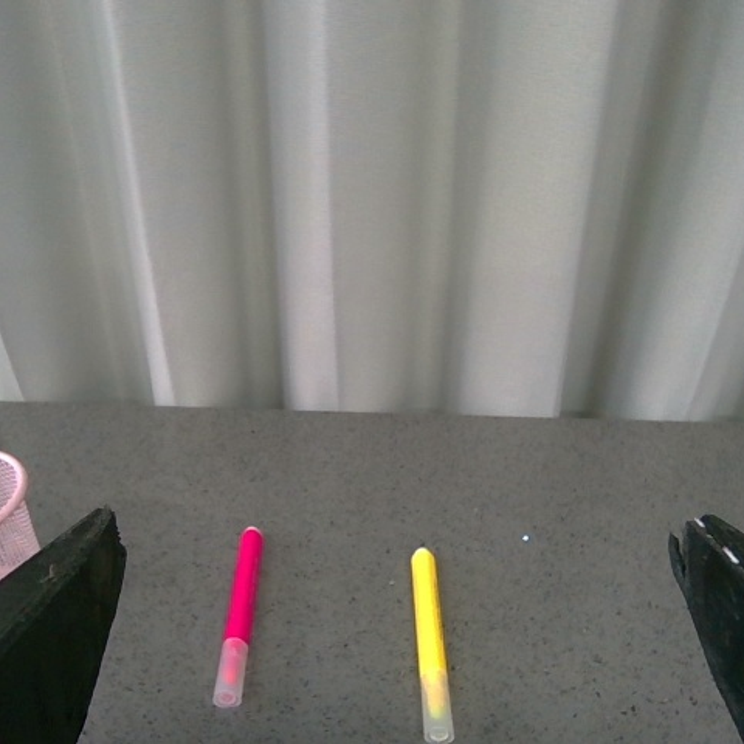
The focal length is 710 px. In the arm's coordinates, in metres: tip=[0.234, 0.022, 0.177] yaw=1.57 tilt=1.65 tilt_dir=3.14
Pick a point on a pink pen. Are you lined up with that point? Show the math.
Pink pen: pixel (234, 650)
Going straight down, the gripper lands: below the image
Gap right in the image: about -0.064 m
Gap up in the image: about 0.220 m
Image right, in the arm's axes = (cos(yaw), sin(yaw)) = (cos(1.57), sin(1.57)) = (0.001, 1.000)
Image up, in the arm's axes = (-sin(yaw), cos(yaw)) = (-1.000, 0.001)
Move = gap right * image right + gap up * image up = -0.064 * (0.001, 1.000) + 0.220 * (-1.000, 0.001) = (-0.220, -0.064) m
New position = tip + move = (0.234, 0.022) + (-0.220, -0.064) = (0.014, -0.042) m
Distance to move = sqrt((-0.220)^2 + (-0.064)^2) = 0.229 m
Lined up (within 0.02 m)? 0.229 >= 0.02, so no
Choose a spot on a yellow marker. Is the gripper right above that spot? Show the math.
Yellow marker: pixel (436, 704)
Going straight down, the gripper lands: below the image
Gap right in the image: about 0.048 m
Gap up in the image: about 0.184 m
Image right, in the arm's axes = (cos(yaw), sin(yaw)) = (cos(1.57), sin(1.57)) = (0.001, 1.000)
Image up, in the arm's axes = (-sin(yaw), cos(yaw)) = (-1.000, 0.001)
Move = gap right * image right + gap up * image up = 0.048 * (0.001, 1.000) + 0.184 * (-1.000, 0.001) = (-0.184, 0.048) m
New position = tip + move = (0.234, 0.022) + (-0.184, 0.048) = (0.050, 0.070) m
Distance to move = sqrt((-0.184)^2 + 0.048^2) = 0.190 m
Lined up (within 0.02 m)? 0.190 >= 0.02, so no
